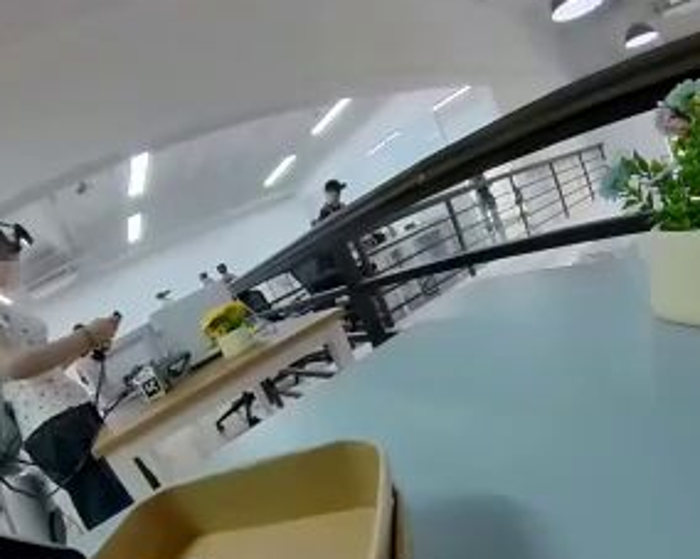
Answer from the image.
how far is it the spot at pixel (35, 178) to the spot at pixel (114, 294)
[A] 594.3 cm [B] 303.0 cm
B
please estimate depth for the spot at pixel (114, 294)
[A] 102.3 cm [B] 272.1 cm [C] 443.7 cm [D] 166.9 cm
C
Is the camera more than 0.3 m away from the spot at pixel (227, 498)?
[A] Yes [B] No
B
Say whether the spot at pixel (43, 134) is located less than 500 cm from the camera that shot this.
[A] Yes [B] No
A
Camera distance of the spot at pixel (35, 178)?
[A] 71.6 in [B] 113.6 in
A
